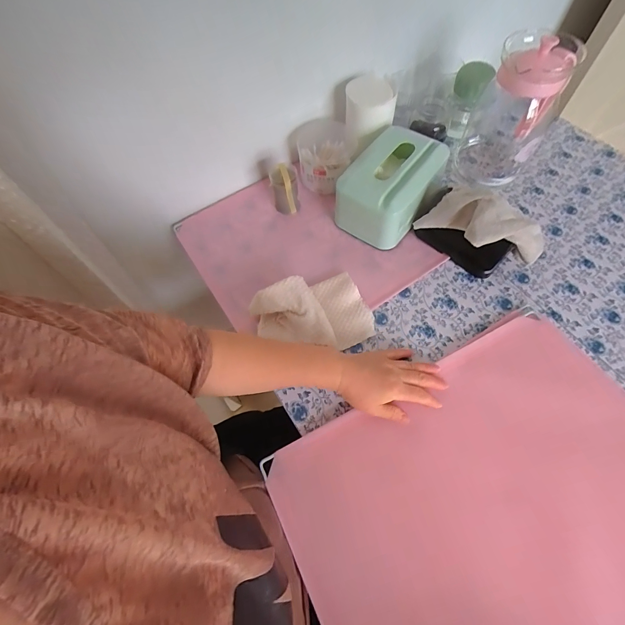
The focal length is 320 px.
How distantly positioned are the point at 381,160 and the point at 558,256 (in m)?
0.330

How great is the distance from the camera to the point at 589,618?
0.346 meters

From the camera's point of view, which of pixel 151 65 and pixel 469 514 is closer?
pixel 151 65

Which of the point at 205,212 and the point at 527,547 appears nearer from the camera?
the point at 527,547

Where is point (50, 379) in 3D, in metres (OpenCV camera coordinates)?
(-0.148, 0.038, 0.183)

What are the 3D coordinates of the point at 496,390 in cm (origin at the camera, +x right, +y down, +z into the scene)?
(26.2, 11.1, 46.1)

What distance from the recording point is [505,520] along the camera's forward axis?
1.391ft

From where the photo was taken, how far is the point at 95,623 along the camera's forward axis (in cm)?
14.8

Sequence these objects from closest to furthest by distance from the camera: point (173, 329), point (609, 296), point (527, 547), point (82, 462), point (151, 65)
point (82, 462) < point (151, 65) < point (173, 329) < point (527, 547) < point (609, 296)

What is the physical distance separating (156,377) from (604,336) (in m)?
0.583

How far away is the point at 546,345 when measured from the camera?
1.484 ft

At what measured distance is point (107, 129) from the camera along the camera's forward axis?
30.9 cm

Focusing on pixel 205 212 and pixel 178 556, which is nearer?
pixel 178 556

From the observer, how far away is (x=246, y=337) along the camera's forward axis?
36.6 cm

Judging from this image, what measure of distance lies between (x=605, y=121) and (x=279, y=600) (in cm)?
150.0

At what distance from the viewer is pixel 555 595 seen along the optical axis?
36.8cm

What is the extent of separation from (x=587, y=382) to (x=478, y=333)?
0.480ft

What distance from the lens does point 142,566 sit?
0.590 feet

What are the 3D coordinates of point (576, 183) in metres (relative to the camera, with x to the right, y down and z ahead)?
(0.493, -0.241, 0.605)

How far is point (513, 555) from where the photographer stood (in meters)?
0.402

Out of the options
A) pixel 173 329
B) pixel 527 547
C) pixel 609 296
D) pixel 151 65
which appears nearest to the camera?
pixel 151 65

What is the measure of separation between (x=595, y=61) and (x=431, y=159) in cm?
65.0

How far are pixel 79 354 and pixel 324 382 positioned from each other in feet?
0.801
